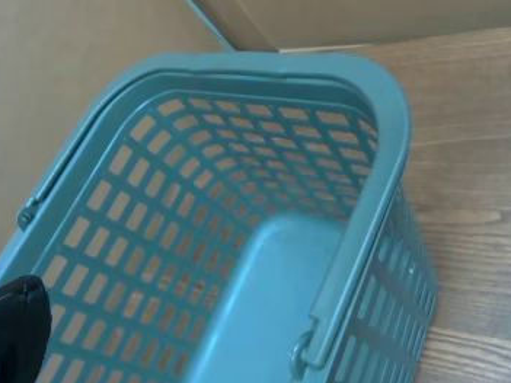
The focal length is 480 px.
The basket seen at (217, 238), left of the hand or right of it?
left

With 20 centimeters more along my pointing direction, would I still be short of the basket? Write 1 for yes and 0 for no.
1

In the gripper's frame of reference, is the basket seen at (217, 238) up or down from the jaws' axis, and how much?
down by 26.3 centimeters

